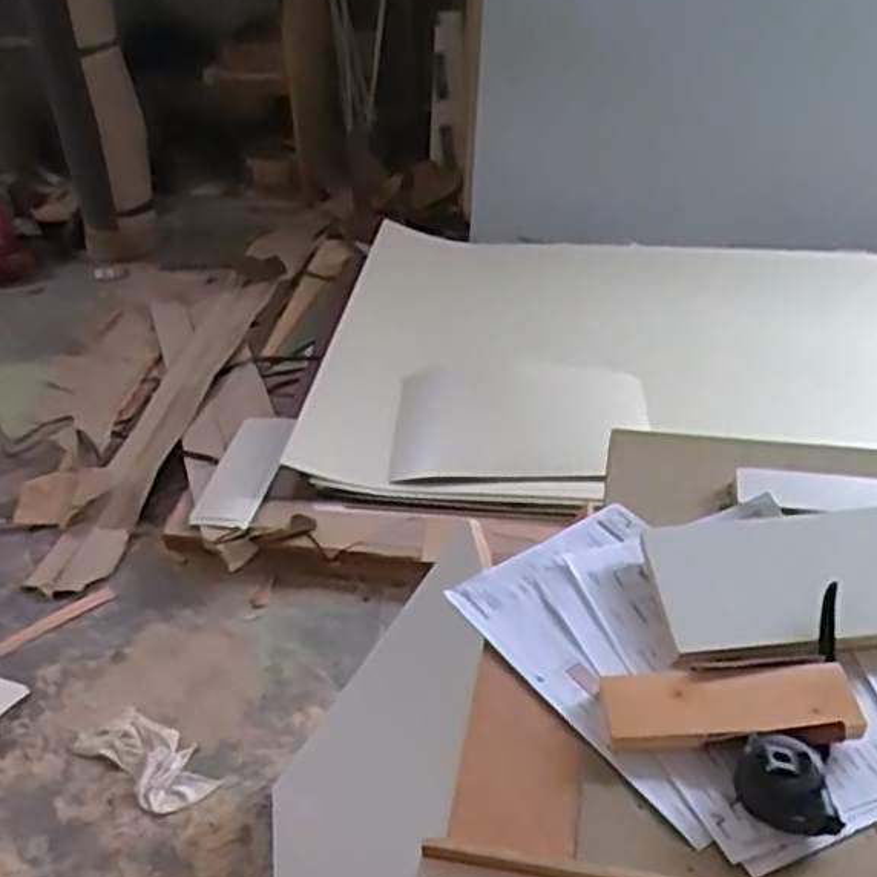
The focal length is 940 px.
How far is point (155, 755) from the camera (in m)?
1.677
